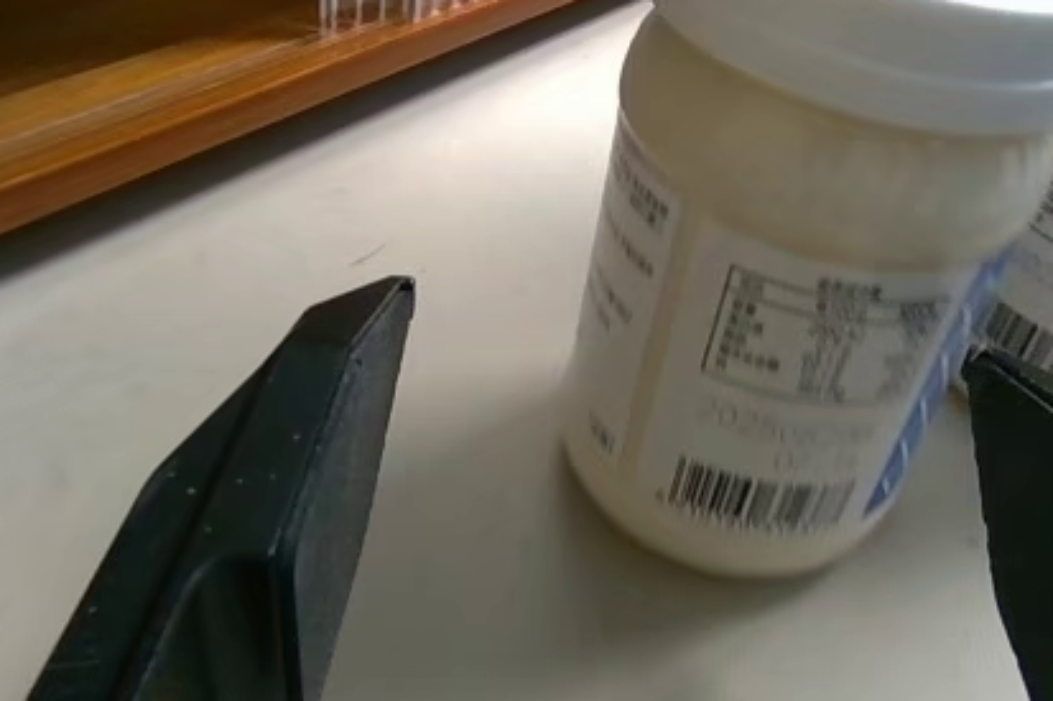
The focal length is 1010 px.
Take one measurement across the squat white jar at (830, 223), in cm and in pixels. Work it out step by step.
Real size ≈ 5.3 cm
Edges: (615, 141), (991, 285)
Size in pixels = sqrt((991 - 615)^2 + (285 - 141)^2) = 403 px
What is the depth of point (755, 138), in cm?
11.9
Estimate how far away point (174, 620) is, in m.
0.064
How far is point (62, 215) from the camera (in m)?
0.209
